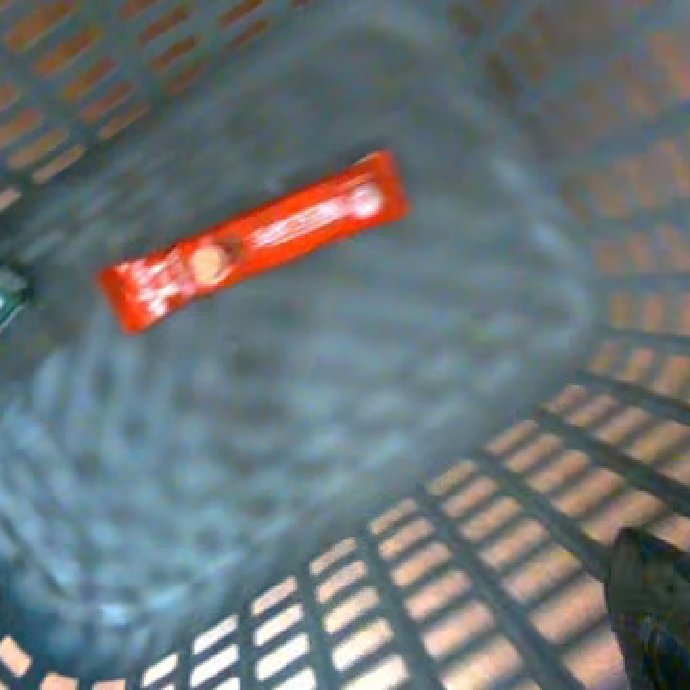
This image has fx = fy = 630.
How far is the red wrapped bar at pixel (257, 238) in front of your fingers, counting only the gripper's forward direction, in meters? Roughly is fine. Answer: about 0.23 m
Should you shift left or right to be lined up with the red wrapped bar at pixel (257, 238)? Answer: left
